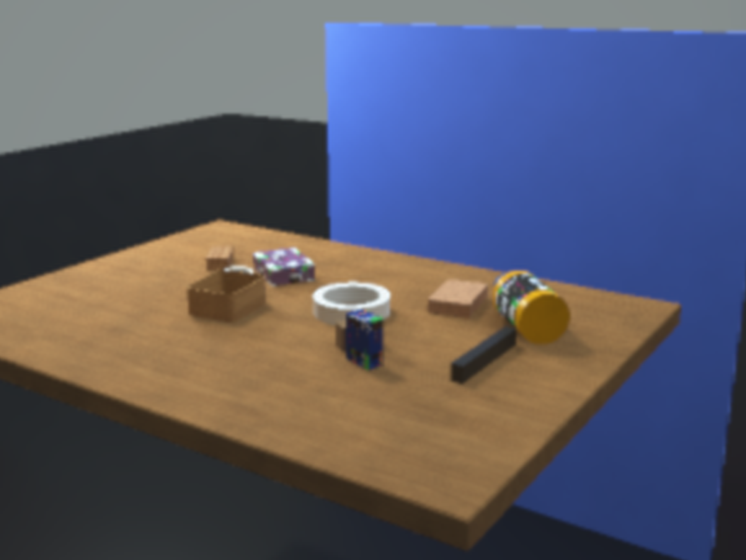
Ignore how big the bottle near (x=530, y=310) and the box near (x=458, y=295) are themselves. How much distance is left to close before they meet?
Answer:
2.1 centimeters.
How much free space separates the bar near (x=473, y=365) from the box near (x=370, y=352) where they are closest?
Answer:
8.2 centimeters.
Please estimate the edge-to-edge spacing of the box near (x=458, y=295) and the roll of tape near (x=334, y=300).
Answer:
4.9 centimeters.
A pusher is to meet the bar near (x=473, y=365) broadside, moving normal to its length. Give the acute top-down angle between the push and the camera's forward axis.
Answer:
56 deg.
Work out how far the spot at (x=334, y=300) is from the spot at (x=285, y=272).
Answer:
11.1 centimeters.
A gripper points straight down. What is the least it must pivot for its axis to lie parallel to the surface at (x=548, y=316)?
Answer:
0 deg.
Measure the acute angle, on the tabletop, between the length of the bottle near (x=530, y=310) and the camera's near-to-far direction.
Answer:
13 deg.
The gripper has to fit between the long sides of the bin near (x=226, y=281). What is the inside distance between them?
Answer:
7.0 centimeters.
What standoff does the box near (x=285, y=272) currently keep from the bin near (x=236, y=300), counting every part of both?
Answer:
5.5 centimeters.
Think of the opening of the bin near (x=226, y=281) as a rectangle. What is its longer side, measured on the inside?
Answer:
8.4 centimeters.
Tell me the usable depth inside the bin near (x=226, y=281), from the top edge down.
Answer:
3.6 centimeters.
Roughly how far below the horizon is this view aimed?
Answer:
18 deg.
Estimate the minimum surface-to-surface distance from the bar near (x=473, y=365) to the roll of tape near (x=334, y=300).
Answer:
16.0 centimeters.
